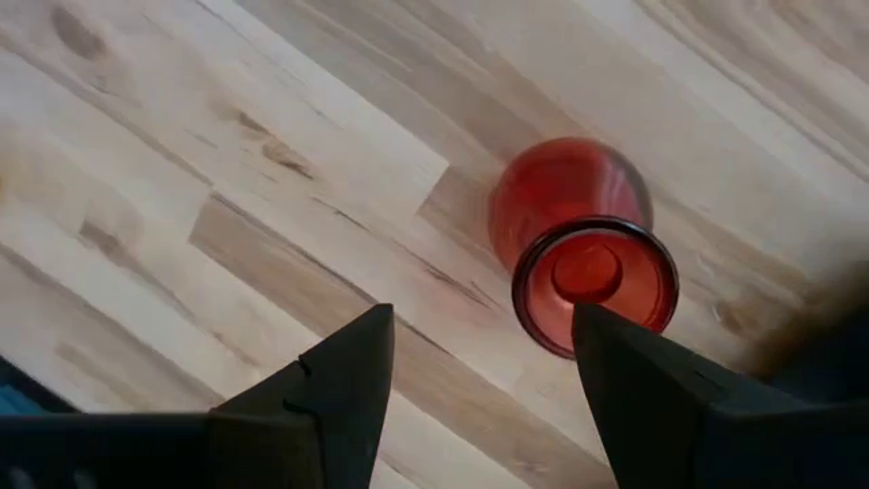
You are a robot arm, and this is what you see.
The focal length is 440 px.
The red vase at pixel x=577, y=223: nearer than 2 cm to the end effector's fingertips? no
